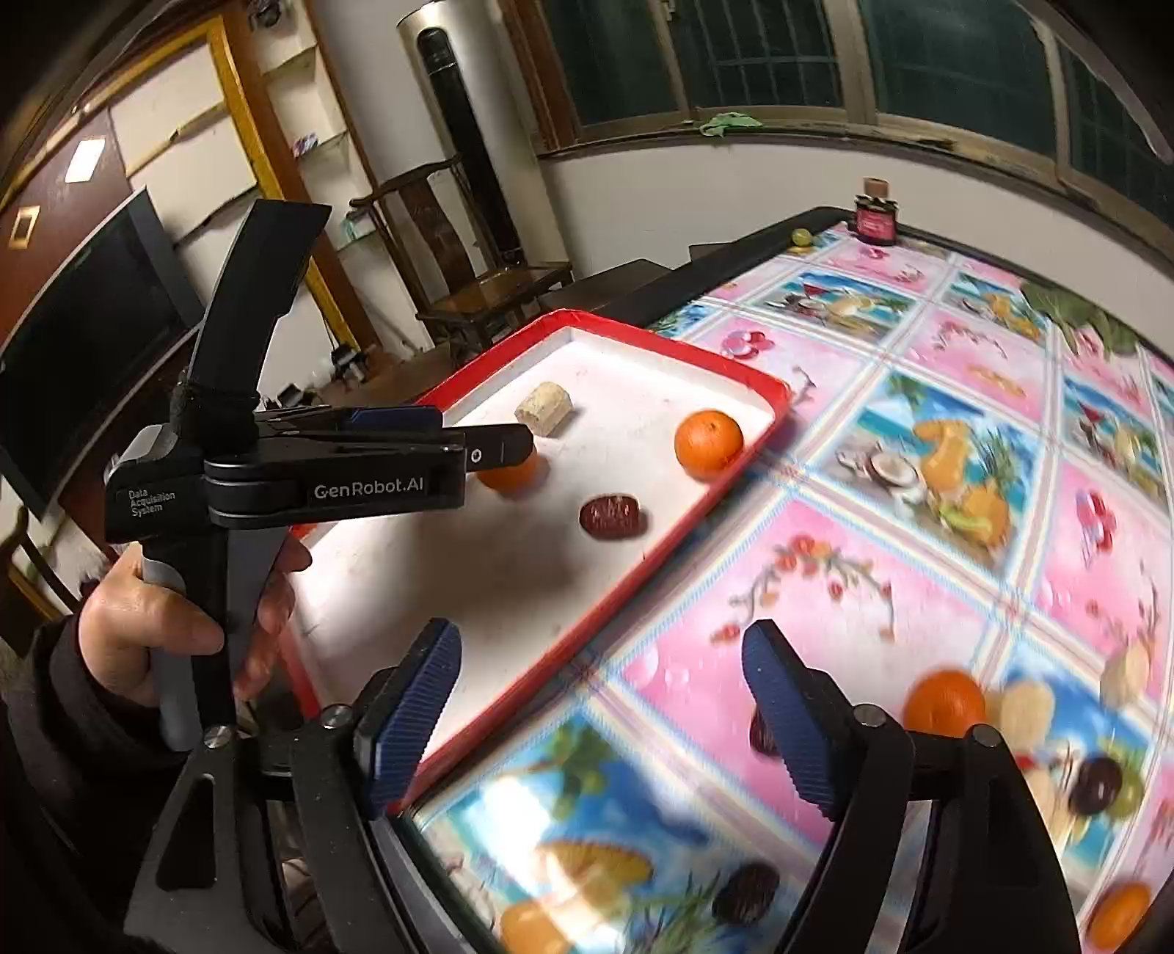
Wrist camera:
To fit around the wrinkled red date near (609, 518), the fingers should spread 2.9 cm.
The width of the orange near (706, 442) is 3.6 cm.
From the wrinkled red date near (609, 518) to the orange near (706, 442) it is 6.2 cm.
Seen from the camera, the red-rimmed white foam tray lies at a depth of 22.3 cm.
